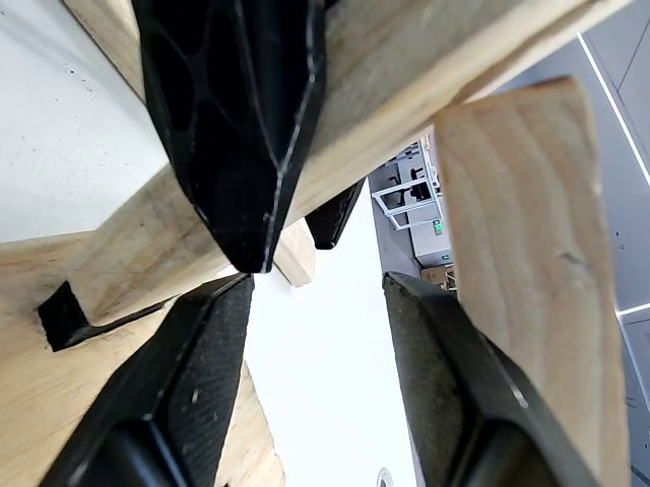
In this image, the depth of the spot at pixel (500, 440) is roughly 7.6 centimetres.
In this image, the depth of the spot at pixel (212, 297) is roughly 7.4 centimetres.
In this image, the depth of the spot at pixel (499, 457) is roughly 7.7 centimetres.
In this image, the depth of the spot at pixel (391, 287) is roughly 7.8 centimetres.
